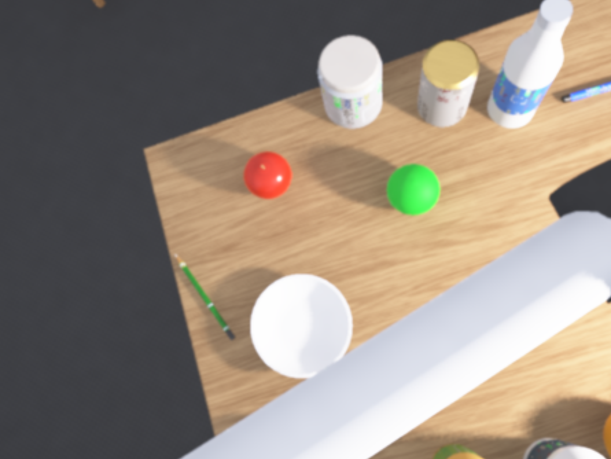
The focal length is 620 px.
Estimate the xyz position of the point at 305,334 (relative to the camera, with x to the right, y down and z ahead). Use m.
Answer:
(-0.001, 0.136, 0.805)

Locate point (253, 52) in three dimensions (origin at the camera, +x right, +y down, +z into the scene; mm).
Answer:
(-166, -560, 1937)

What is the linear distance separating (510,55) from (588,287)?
1.544 ft

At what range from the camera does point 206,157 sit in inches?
34.87

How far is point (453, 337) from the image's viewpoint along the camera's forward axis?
30.2 centimetres

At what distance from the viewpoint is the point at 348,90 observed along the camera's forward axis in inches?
29.76

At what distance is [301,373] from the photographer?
30.46 inches

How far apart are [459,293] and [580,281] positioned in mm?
58

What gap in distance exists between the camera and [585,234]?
0.320 m

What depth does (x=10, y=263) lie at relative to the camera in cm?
186.4

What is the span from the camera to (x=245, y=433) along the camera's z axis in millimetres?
294

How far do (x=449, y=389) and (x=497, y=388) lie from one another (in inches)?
19.97

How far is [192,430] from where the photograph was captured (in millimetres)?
1683

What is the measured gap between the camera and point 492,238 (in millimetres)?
811

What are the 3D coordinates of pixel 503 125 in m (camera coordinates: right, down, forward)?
(0.265, -0.140, 0.842)

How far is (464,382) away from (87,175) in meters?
1.790
